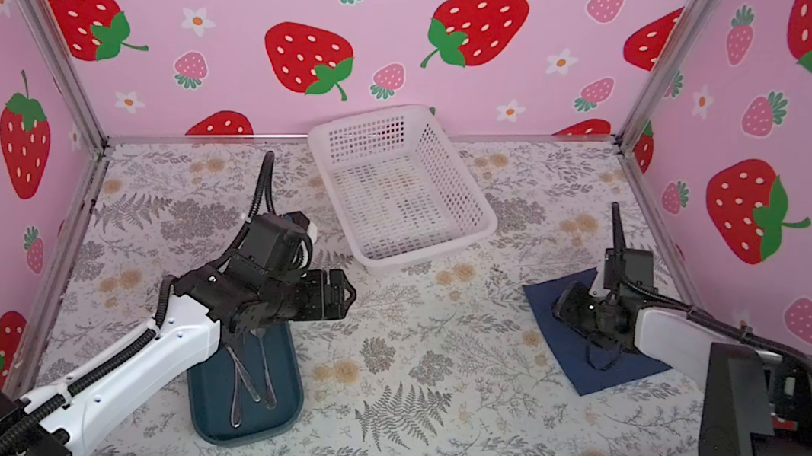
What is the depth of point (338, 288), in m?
0.73
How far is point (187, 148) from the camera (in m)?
1.23
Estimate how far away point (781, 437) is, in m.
0.46
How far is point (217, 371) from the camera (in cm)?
89.7
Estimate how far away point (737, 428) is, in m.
0.45
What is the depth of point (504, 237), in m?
1.07
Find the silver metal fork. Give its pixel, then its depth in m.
(241, 379), 0.891 m
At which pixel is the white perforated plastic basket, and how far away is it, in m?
(401, 193), 1.138 m
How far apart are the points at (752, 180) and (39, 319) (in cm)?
124.8
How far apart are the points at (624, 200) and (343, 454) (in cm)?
76.0
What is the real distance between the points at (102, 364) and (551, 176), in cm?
97.9
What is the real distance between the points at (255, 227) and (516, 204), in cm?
67.3
